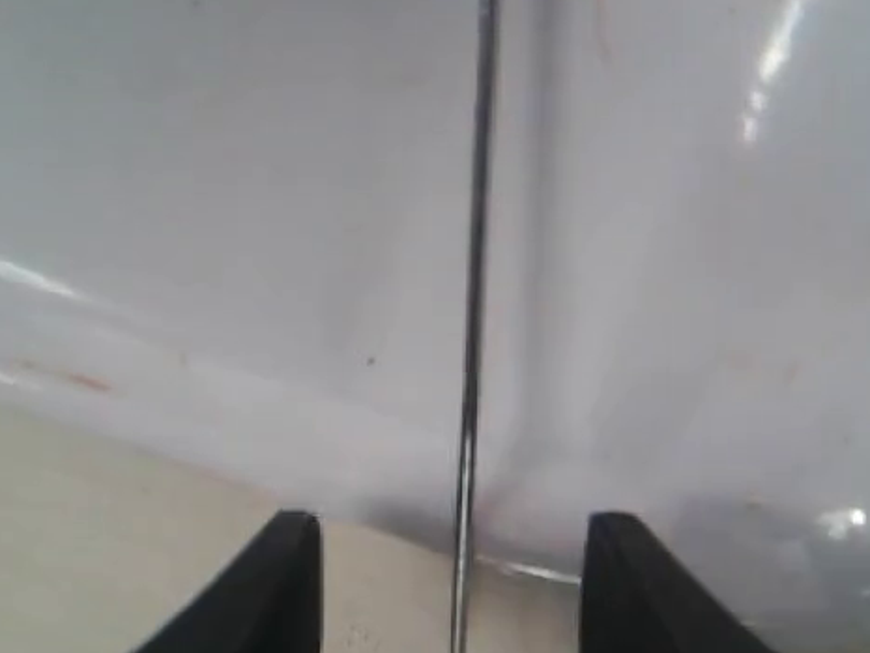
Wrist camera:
How far is the fingertip position from the rod, in inches?
1.2
